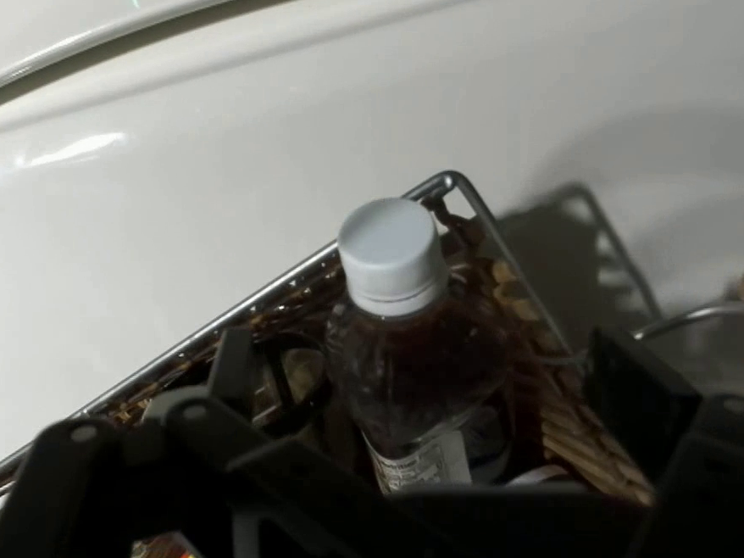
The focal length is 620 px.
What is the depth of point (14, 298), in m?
0.35
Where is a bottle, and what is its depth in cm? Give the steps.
Position in the image: (418, 338)
Opposite edges: (328, 350), (509, 335)
Apparent size = sqrt((509 - 328)^2 + (350 - 335)^2) = 182 px
True size ≈ 6.1 cm
Distance = focal length * true size / apparent size = 620 * 6.1 / 182 = 20.8 cm
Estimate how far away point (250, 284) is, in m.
0.34
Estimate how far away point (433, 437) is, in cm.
20.7
